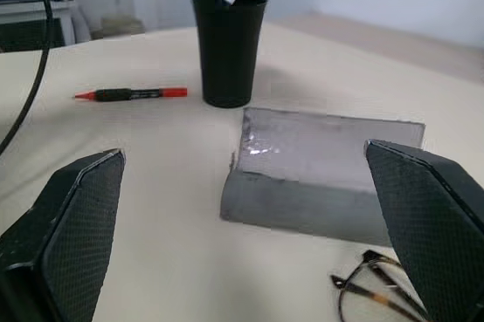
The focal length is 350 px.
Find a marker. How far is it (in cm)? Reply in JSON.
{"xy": [101, 95], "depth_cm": 41.1}
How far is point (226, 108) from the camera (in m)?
0.402
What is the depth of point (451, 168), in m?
0.071
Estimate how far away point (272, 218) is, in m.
0.234
